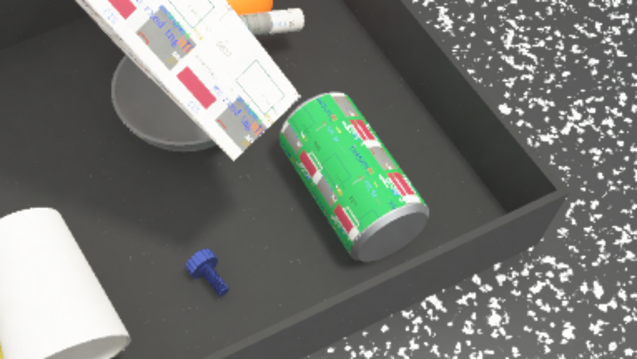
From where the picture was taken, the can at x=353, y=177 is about 55.9 cm away.
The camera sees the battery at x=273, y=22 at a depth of 65.3 cm.
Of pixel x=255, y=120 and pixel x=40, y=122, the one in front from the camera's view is pixel x=255, y=120.
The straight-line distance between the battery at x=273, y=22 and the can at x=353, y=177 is 17.2 cm.
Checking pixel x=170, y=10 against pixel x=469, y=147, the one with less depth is pixel x=170, y=10.
